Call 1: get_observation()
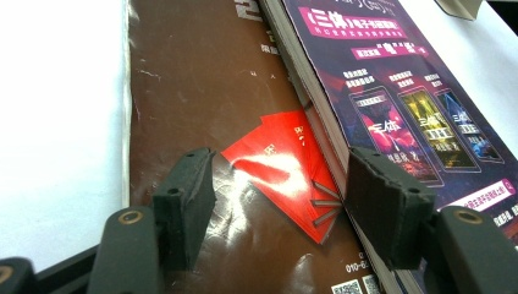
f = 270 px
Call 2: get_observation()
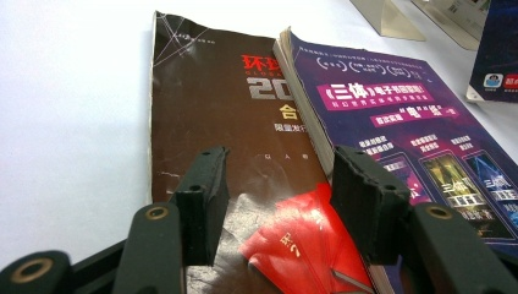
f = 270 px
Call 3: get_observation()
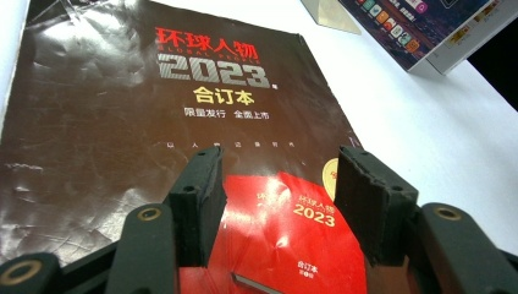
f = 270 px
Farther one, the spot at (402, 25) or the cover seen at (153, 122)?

That would be the spot at (402, 25).

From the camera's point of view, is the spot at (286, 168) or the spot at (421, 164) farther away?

The farther one is the spot at (421, 164).

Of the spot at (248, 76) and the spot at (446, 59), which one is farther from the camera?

The spot at (446, 59) lies farther out.

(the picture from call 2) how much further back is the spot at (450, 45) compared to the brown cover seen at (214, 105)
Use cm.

My estimate is 19.0 cm.

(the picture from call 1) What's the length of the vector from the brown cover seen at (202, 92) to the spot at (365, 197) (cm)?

roughly 9.2 cm

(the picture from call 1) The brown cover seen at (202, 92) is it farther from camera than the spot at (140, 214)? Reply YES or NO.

YES.

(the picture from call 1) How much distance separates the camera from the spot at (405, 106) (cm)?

It's roughly 17.7 cm from the lens.

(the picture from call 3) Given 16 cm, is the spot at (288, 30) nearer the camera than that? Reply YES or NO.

NO.

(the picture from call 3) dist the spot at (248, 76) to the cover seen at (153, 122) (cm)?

Around 8.4 cm.

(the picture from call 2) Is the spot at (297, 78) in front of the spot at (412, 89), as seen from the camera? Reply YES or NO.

YES.

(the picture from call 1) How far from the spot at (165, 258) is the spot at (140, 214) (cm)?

It's about 1.3 cm.

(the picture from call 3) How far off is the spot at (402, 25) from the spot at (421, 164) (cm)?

It comes to 21.2 cm.

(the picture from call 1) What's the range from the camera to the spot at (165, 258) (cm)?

6.8 cm or so.

